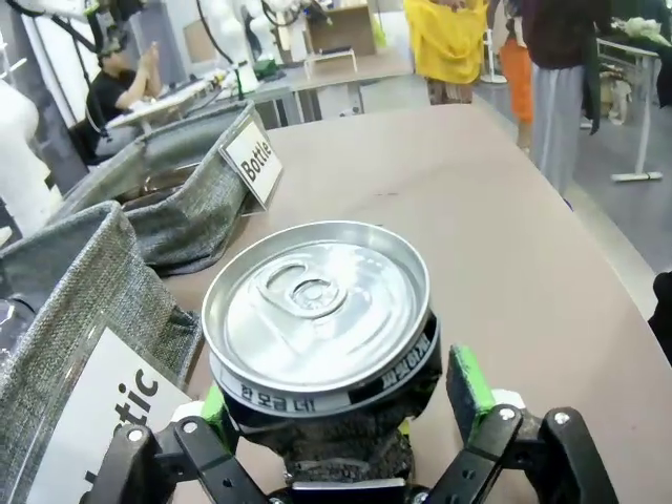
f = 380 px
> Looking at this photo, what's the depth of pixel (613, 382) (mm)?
170 mm
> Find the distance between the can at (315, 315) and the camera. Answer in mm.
83 mm
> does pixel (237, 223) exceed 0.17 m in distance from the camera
yes
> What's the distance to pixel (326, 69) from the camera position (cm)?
184.5 cm
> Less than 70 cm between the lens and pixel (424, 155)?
yes
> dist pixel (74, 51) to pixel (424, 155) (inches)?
140.0 in
